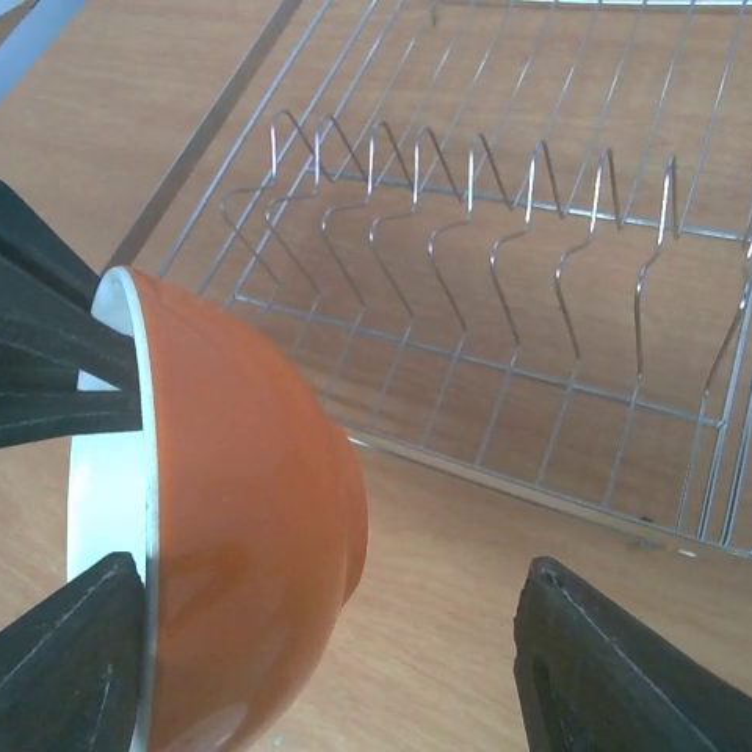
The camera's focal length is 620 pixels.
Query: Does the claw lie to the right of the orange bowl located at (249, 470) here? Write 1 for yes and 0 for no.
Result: 1
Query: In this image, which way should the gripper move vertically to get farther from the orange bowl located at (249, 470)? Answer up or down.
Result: down
